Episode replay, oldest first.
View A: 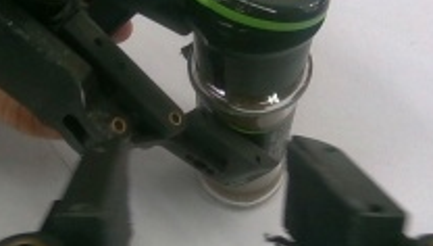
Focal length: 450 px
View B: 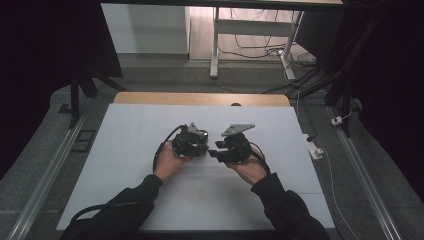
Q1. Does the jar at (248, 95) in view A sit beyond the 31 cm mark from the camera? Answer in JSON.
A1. {"result": false}

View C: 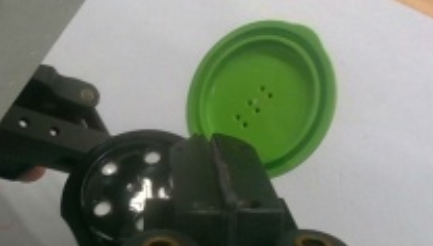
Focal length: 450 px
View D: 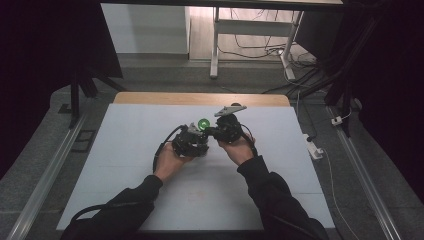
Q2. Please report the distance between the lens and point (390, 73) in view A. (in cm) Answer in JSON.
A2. {"result_cm": 25.5}

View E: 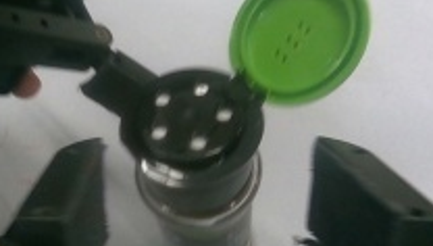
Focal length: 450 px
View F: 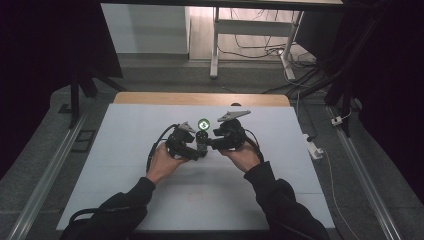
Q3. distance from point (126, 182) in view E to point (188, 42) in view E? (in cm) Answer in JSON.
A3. {"result_cm": 10.4}

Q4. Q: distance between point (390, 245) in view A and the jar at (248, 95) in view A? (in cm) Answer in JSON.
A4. {"result_cm": 7.7}

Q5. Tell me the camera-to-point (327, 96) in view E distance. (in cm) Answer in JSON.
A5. {"result_cm": 26.0}

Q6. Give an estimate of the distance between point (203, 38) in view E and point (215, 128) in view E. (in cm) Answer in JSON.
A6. {"result_cm": 17.8}

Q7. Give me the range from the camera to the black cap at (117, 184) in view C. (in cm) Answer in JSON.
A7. {"result_cm": 11.5}

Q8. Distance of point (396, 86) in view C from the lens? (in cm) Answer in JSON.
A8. {"result_cm": 26.4}

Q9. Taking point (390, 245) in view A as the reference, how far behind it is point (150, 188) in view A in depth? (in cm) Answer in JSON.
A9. {"result_cm": 13.9}

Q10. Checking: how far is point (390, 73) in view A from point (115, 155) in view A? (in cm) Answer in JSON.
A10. {"result_cm": 20.2}

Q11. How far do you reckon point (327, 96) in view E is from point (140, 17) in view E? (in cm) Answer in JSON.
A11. {"result_cm": 13.4}

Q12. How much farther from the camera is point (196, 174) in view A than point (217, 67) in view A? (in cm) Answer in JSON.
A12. {"result_cm": 7.5}

